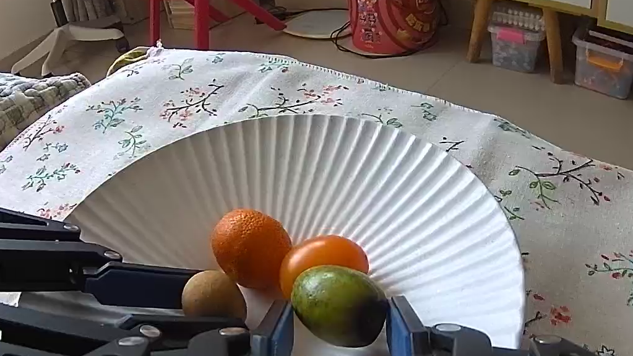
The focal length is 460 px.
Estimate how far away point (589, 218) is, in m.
0.23
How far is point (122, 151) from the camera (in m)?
0.32
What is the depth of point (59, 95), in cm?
42.5
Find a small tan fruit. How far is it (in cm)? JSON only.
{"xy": [210, 293], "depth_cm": 17.5}
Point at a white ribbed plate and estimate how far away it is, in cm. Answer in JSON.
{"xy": [440, 246], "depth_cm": 18.7}
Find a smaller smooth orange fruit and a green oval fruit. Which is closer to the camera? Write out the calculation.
Smaller smooth orange fruit: pixel (319, 251), depth: about 18.3 cm
Green oval fruit: pixel (336, 301), depth: about 13.4 cm
Compare the depths: 13.4 < 18.3
Closer to the camera: green oval fruit
